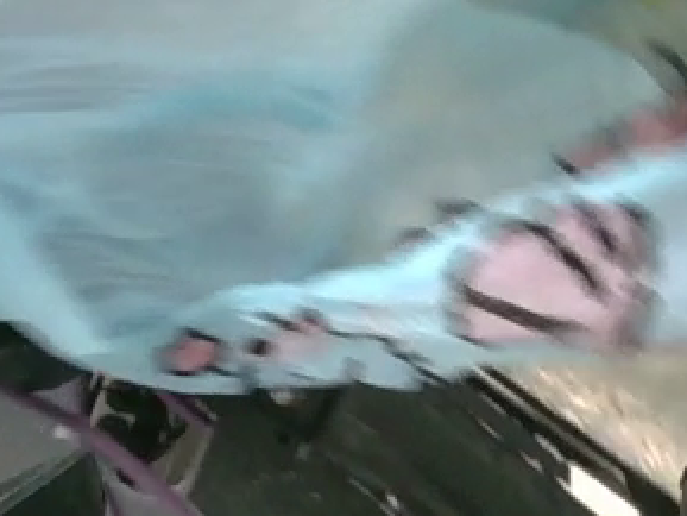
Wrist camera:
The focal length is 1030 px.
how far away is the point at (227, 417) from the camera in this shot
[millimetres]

460 mm

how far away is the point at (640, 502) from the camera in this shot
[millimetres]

342 mm

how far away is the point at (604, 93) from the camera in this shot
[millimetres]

350 mm

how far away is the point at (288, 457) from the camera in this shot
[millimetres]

437 mm

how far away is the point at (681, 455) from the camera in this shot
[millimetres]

335 mm

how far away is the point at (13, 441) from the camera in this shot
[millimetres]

563 mm

